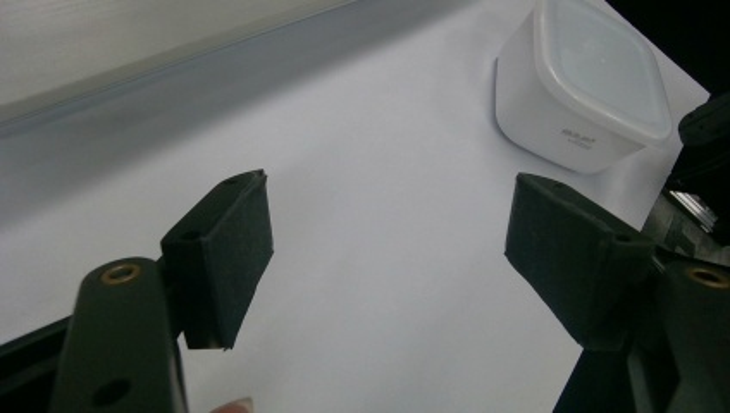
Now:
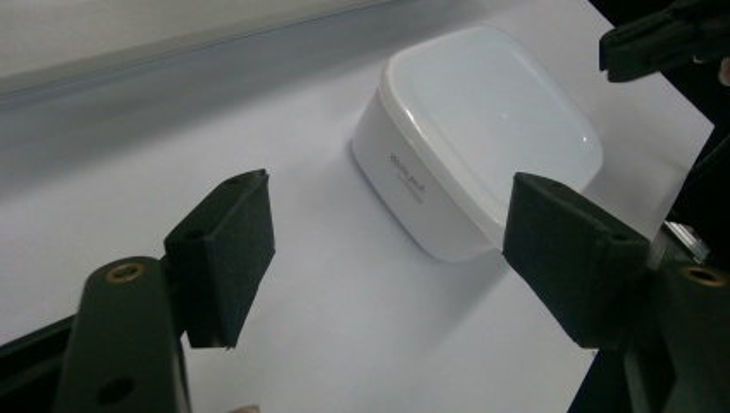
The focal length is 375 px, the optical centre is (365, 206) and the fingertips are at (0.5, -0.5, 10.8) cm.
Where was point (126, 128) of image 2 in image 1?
[136, 138]
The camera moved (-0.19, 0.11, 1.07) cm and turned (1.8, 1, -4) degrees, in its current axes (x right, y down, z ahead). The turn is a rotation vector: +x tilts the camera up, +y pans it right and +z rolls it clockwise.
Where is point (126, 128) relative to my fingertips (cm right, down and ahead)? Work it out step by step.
In image 1: (136, 138)
Lens distortion: small
Corrected for the turn = (136, 138) rotated by (-1.8, -1, 4) degrees = (133, 133)
Parallax in x = 133 - 126 = 7 px, too small to triangulate
Depth ≈ 18.2 cm
Right of the camera ≈ -11.7 cm
Down from the camera ≈ -3.9 cm
From the fingertips = (right, down, depth) - fingertips = (-11.7, -3.9, 18.2) - (0.5, -0.5, 10.8) = (-12.2, -3.4, 7.4) cm
If I closed now, would that point be between the fingertips? no
